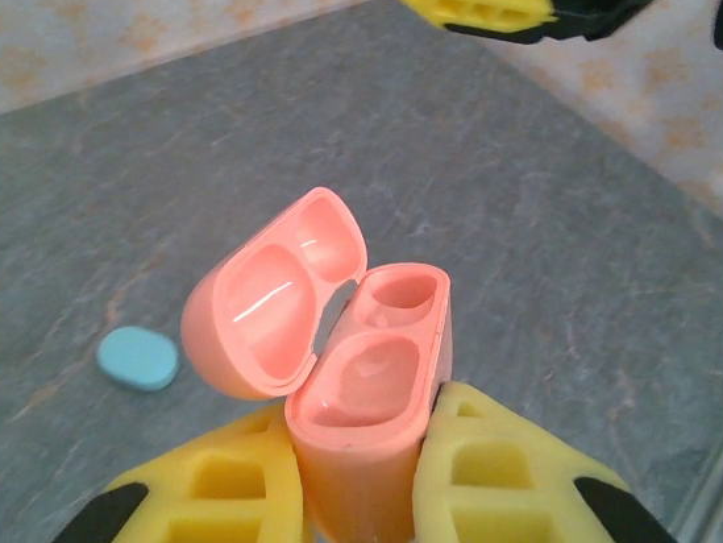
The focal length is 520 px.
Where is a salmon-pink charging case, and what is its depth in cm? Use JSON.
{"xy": [358, 405], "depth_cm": 7.6}
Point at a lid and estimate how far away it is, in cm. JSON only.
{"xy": [250, 318], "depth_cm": 7.8}
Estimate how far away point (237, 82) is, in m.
0.644
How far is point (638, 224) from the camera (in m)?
0.626
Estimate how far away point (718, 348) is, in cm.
53.4
